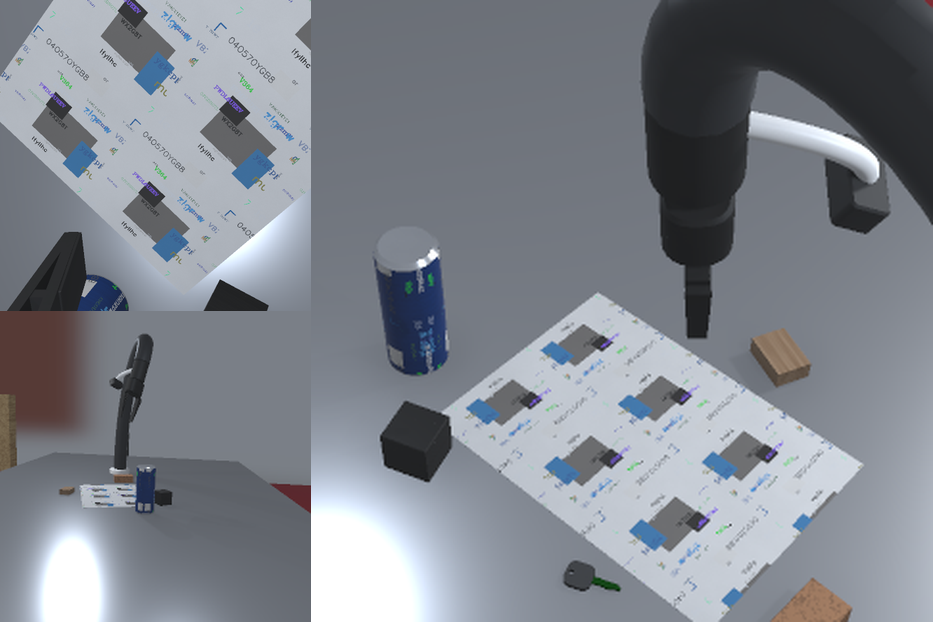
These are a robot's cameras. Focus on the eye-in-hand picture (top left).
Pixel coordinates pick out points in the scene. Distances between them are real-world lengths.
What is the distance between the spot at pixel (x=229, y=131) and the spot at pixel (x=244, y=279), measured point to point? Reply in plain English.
I'd say 115 millimeters.
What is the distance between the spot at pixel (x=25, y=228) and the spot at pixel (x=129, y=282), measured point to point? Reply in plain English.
I'd say 95 millimeters.
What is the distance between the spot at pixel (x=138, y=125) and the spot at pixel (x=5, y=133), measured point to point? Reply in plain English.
I'd say 110 millimeters.
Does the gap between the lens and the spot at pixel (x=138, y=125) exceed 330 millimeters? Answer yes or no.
Yes.
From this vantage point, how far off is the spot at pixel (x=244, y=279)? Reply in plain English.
About 430 millimeters from the camera.
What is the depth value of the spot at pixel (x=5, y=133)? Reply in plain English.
Maybe 460 millimeters.
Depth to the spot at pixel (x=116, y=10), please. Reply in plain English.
Somewhere near 391 millimeters.
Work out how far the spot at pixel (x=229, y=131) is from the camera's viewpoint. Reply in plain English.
Somewhere near 392 millimeters.
